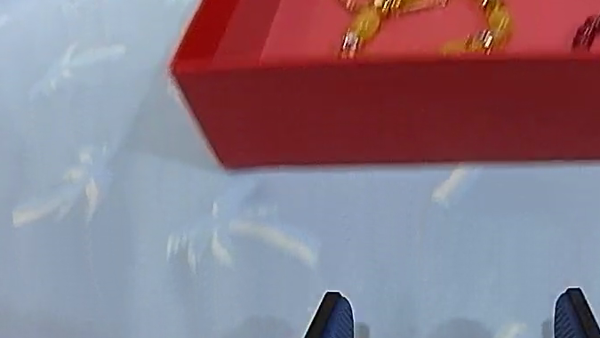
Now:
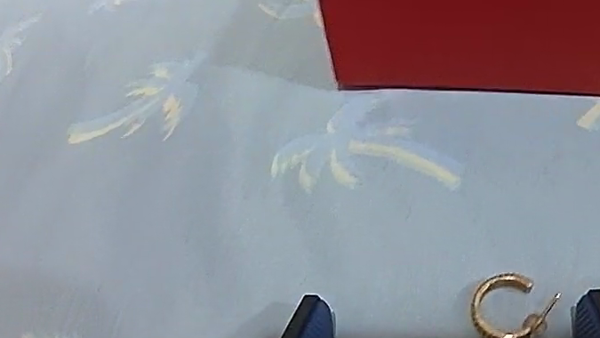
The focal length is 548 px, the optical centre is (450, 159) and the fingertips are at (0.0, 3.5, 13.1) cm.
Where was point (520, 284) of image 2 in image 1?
out of view
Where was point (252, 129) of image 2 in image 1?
[154, 211]
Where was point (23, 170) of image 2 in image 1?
out of view
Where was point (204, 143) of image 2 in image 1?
[116, 225]
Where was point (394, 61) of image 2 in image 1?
[271, 148]
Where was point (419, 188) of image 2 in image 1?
[282, 265]
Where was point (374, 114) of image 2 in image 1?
[251, 197]
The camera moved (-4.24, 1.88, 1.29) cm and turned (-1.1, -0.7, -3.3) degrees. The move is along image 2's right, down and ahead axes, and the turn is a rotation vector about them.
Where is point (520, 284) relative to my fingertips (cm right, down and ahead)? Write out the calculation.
In image 1: out of view, so can't triangulate
Estimated depth ≈ 13.1 cm
Right of the camera = (x - centre x) · depth / focal length = (520 - 450) · 13.1 / 548 = 1.7 cm
Down from the camera = (y - centre y) · depth / focal length = (284 - 159) · 13.1 / 548 = 3.0 cm
From the fingertips = (right, down, depth) - fingertips = (1.7, 3.0, 13.1) - (0.0, 3.5, 13.1) = (1.7, -0.5, 0.0) cm
If I closed now, would that point be between the fingertips? yes
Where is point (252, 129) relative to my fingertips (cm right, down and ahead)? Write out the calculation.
In image 1: (154, 211)
Lens distortion: too large to triangulate
Estimated depth ≈ 16.3 cm
Right of the camera ≈ -6.1 cm
Down from the camera ≈ -0.9 cm
From the fingertips = (right, down, depth) - fingertips = (-6.1, -0.9, 16.3) - (0.0, 3.5, 13.1) = (-6.1, -4.4, 3.2) cm
If I closed now, would that point be between the fingertips? no
